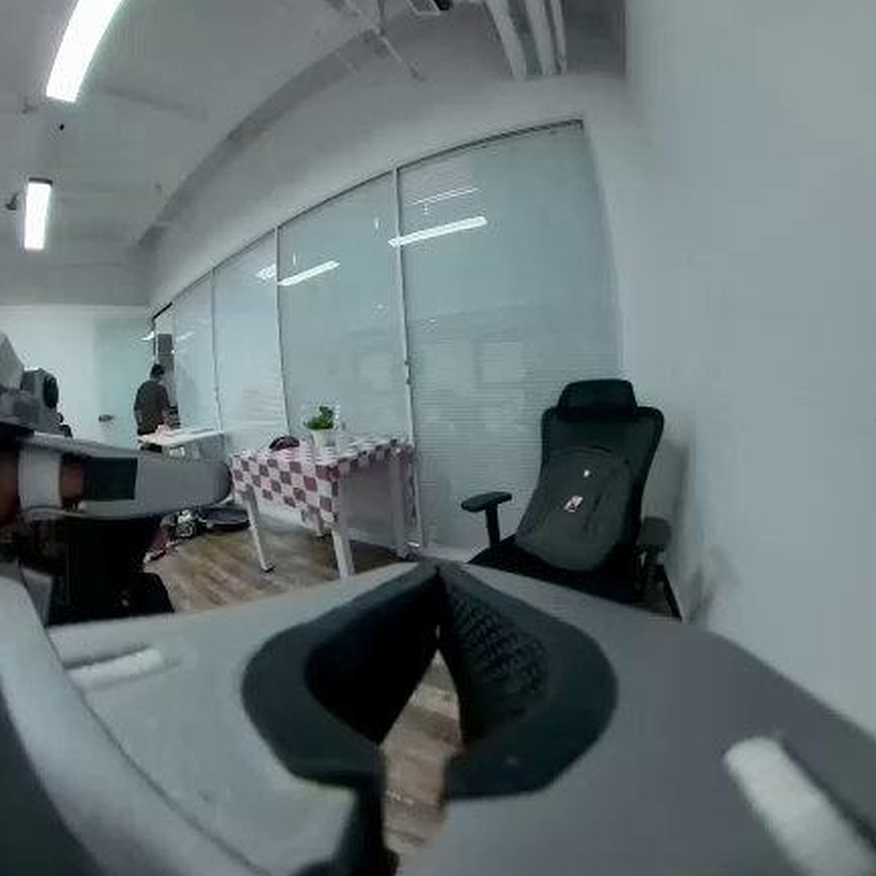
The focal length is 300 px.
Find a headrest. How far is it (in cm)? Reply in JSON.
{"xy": [591, 399], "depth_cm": 126.1}
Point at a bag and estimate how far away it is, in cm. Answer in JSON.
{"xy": [573, 524], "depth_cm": 97.1}
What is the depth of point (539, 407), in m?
1.474
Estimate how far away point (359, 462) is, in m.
1.444
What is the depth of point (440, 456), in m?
1.716
